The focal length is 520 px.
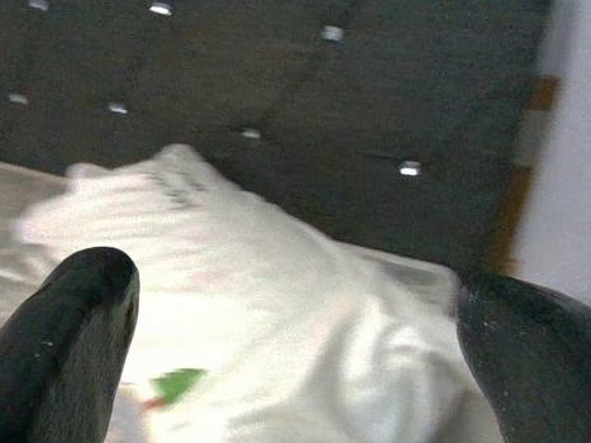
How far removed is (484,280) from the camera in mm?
98

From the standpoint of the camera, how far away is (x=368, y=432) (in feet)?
1.42

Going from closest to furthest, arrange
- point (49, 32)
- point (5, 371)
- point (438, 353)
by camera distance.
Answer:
1. point (5, 371)
2. point (438, 353)
3. point (49, 32)

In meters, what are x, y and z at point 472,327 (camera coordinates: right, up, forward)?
(0.034, -0.020, 0.099)

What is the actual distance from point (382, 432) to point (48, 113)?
84.7 cm

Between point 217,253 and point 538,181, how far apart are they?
0.71m

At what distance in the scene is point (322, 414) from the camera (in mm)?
413

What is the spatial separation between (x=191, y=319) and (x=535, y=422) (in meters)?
0.41

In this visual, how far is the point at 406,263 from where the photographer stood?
2.630 feet

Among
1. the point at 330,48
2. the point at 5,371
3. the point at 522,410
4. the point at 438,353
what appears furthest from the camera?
the point at 330,48

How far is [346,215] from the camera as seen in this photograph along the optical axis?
82.9cm

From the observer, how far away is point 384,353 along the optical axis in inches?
17.56

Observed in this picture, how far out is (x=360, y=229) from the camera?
83.1 cm

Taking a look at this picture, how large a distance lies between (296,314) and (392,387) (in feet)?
0.34

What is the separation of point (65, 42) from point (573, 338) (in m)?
0.96

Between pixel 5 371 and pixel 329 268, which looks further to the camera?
pixel 329 268

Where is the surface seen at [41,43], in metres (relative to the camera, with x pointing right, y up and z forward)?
(-0.447, 0.312, 0.892)

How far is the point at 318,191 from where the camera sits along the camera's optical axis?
0.83 m

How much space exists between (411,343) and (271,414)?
0.14 meters

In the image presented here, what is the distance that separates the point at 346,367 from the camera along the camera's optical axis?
435 mm

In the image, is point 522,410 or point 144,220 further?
point 144,220

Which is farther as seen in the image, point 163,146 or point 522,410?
point 163,146

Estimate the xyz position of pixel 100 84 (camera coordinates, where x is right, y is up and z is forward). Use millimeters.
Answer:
(-338, 237, 883)
